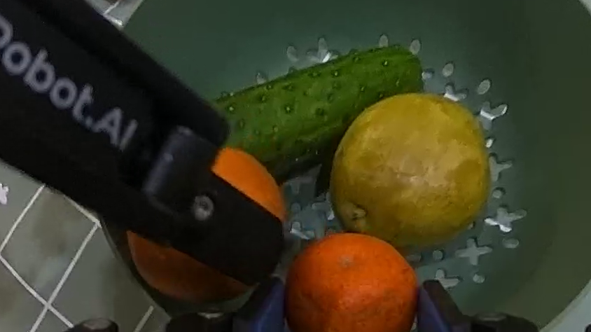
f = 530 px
1. Project the centers of the cucumber and the yellow round fruit at pixel [409, 177] onto the image's horizontal axis. Which end of the resulting interval, right or left, comes from the yellow round fruit at pixel [409, 177]?
A. left B. right
B.
2. If a sheet were pulled sideways across the picture so it covered the cucumber before the yellow round fruit at pixel [409, 177], which side would it come from, right or left?
A. left B. right
A.
